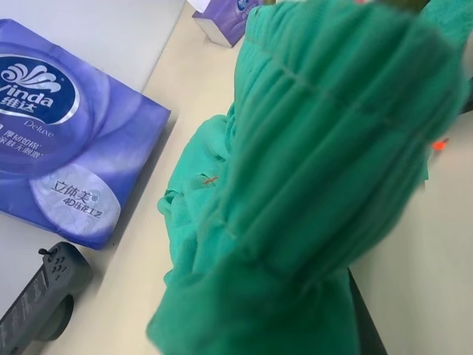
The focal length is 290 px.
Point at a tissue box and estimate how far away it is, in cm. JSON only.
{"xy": [79, 133], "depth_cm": 40.9}
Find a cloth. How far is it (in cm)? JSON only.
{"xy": [290, 184], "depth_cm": 6.7}
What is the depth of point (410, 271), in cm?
17.9
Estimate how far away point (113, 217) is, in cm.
40.5
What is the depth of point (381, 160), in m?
0.065
